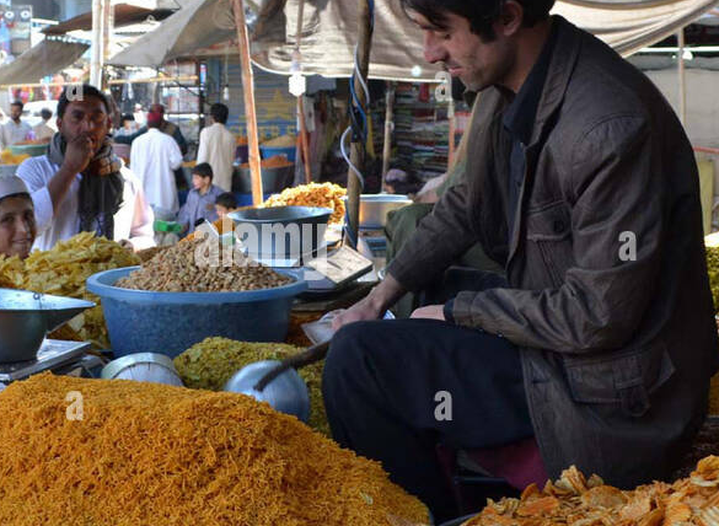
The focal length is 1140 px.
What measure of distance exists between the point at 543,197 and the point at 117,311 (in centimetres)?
113

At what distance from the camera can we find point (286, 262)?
3010 millimetres

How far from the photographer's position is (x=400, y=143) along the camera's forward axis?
10152mm

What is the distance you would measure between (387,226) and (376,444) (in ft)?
4.85

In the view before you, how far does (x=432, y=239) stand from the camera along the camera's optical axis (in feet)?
7.22

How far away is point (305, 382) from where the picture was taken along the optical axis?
7.44ft

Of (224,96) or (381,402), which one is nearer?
(381,402)

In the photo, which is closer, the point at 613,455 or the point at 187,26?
the point at 613,455

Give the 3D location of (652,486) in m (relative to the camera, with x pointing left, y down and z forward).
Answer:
(-0.36, 0.28, 1.45)

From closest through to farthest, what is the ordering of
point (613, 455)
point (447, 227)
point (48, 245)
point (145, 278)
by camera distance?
point (613, 455)
point (447, 227)
point (145, 278)
point (48, 245)

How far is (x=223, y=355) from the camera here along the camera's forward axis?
2311 mm

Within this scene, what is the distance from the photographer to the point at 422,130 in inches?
401

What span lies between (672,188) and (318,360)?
0.81 m

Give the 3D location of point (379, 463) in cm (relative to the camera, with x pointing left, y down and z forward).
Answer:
(-3, 31, 177)

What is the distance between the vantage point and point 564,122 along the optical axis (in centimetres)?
171

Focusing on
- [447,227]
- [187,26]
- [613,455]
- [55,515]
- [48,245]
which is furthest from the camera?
[187,26]

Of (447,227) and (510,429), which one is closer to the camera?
(510,429)

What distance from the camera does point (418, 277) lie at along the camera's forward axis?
2.21m

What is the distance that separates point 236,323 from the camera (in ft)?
8.14

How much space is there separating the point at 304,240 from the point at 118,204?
205cm

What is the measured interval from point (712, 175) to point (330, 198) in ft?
15.1

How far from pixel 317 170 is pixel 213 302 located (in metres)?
8.09

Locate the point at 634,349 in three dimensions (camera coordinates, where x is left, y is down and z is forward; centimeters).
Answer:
(-40, 13, 170)
